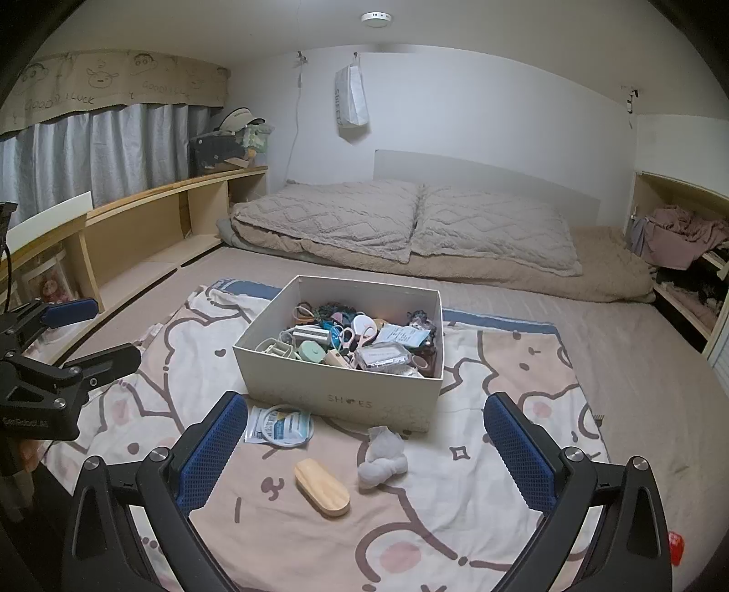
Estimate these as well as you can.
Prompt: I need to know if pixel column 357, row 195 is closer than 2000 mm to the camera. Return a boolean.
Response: true

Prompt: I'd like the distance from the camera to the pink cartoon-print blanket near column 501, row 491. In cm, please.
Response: 29.3 cm

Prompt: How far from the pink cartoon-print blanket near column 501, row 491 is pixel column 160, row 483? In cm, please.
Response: 39.3 cm

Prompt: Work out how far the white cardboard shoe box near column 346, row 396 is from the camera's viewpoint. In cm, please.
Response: 38.5 cm

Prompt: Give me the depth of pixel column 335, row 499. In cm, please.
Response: 27.5 cm

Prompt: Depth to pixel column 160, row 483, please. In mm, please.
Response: 49 mm

